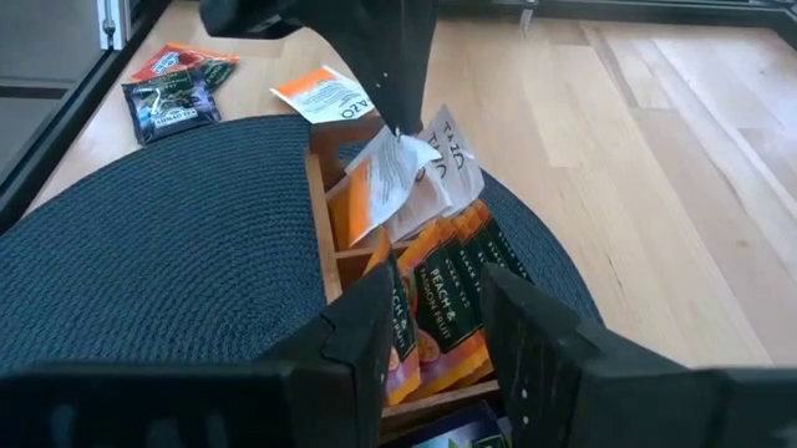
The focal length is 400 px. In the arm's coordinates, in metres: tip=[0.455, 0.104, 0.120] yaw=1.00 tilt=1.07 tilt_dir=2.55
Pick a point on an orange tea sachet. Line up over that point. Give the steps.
Orange tea sachet: pixel (402, 366)
Spot straight below the gripper: (418, 385)
Error right in the picture ≈ -0.006 m
Error up in the picture ≈ 0.008 m
Picture right, in the arm's axes = (cos(yaw), sin(yaw)) = (cos(1.00), sin(1.00)) = (0.540, 0.841)
Picture up, in the arm's axes = (-sin(yaw), cos(yaw)) = (-0.841, 0.540)
Move = error right * picture right + error up * picture up = -0.006 * (0.540, 0.841) + 0.008 * (-0.841, 0.540) = (-0.010, -0.001) m
Target = tip + move = (0.455, 0.104) + (-0.010, -0.001) = (0.445, 0.103) m
Length of the move = sqrt((-0.010)^2 + (-0.001)^2) = 0.010 m
Lined up before the move (within 0.02 m)? 0.010 < 0.02, so yes
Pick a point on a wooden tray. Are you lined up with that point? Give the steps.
Wooden tray: pixel (407, 416)
Spot straight below the gripper: (418, 385)
Error right in the picture ≈ -0.004 m
Error up in the picture ≈ -0.010 m
Picture right, in the arm's axes = (cos(yaw), sin(yaw)) = (cos(1.00), sin(1.00)) = (0.540, 0.841)
Picture up, in the arm's axes = (-sin(yaw), cos(yaw)) = (-0.841, 0.540)
Move = error right * picture right + error up * picture up = -0.004 * (0.540, 0.841) + (-0.010) * (-0.841, 0.540) = (0.006, -0.009) m
Target = tip + move = (0.455, 0.104) + (0.006, -0.009) = (0.461, 0.095) m
Length of the move = sqrt(0.006^2 + (-0.009)^2) = 0.011 m
Lined up (within 0.02 m)? 0.011 < 0.02, so yes
